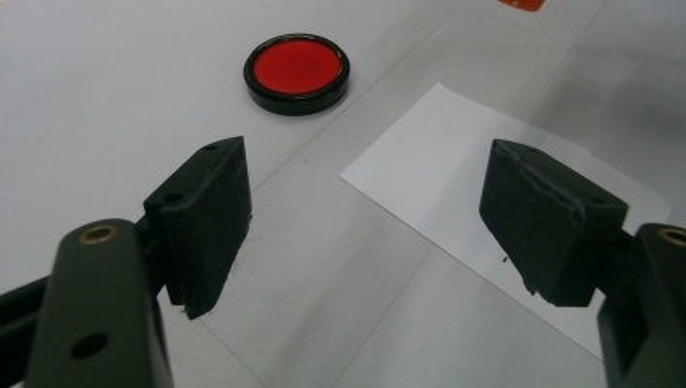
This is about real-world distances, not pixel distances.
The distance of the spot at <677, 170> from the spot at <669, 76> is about 92 mm.
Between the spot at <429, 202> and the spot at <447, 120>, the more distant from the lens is the spot at <447, 120>.
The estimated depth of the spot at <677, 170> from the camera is 201 mm.
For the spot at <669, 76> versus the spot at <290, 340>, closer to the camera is the spot at <290, 340>.
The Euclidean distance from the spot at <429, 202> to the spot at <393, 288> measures 52 mm.
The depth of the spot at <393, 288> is 161 mm.
